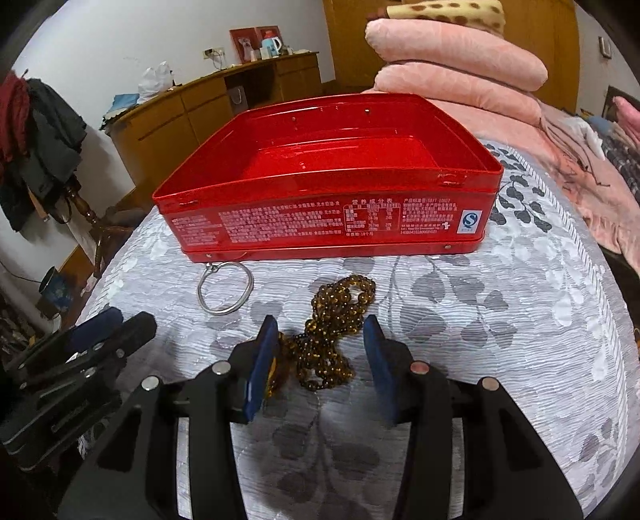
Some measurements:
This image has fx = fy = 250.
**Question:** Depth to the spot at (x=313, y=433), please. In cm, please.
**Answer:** Estimated at 10 cm.

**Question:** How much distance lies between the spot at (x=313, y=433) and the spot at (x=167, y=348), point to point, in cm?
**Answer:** It's about 11 cm.

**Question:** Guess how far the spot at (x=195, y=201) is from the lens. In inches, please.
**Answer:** Somewhere near 6 in.

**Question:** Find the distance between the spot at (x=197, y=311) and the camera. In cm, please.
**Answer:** Depth: 16 cm.

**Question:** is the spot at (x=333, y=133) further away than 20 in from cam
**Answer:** nope

